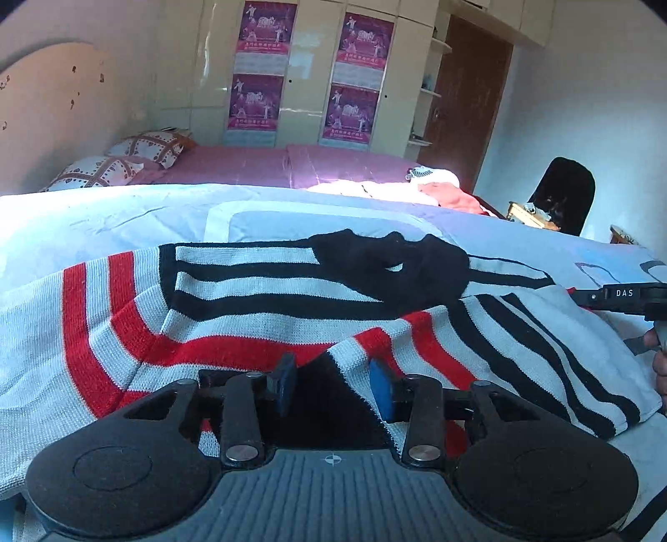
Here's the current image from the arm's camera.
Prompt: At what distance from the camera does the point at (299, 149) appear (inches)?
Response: It's 67.1 in away.

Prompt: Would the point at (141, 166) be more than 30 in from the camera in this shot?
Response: Yes

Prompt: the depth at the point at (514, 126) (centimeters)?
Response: Close to 271.2 cm.

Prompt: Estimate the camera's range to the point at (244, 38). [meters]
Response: Somewhere near 1.701 m.

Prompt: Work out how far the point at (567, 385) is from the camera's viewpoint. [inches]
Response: 6.6 in or so.

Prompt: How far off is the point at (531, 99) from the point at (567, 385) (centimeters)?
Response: Close to 359.8 cm.

